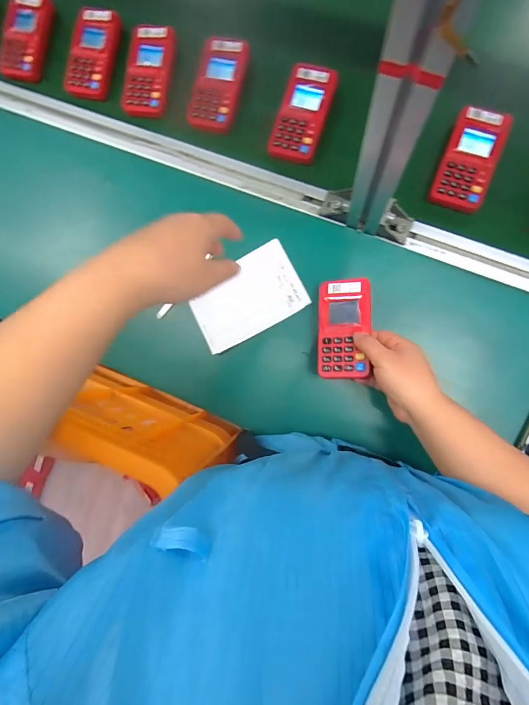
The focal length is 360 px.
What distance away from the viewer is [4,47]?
0.526 m

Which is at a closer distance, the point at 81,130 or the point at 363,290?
the point at 363,290

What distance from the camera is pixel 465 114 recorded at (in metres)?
0.447

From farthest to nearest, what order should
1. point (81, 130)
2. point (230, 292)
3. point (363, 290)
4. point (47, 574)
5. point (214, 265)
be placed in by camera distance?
point (81, 130) > point (230, 292) > point (363, 290) > point (214, 265) > point (47, 574)

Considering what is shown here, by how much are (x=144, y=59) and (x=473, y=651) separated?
0.690 metres

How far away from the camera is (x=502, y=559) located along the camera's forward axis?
0.183 m

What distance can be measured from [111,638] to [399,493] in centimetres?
18.5

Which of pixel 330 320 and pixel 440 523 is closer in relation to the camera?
pixel 440 523

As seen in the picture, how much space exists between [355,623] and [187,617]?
3.03 inches

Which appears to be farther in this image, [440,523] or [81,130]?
[81,130]

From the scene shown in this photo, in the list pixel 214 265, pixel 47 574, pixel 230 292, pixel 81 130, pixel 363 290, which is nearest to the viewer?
pixel 47 574

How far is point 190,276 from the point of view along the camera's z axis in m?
0.268

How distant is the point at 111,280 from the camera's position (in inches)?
9.17

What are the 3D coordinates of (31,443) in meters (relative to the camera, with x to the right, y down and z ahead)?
(-0.155, 0.061, 0.239)

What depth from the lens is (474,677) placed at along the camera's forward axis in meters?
0.142

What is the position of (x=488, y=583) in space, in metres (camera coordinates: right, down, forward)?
(0.107, 0.110, 0.172)

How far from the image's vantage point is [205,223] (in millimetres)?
281

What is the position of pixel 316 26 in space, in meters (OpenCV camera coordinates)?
(0.102, -0.638, 0.703)

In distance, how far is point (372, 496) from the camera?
0.242 meters

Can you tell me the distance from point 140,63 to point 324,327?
1.458 ft

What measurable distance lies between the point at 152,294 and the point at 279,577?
190 millimetres

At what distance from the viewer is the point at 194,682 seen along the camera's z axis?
0.481 feet

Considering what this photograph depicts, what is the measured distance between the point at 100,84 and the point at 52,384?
50.4 cm
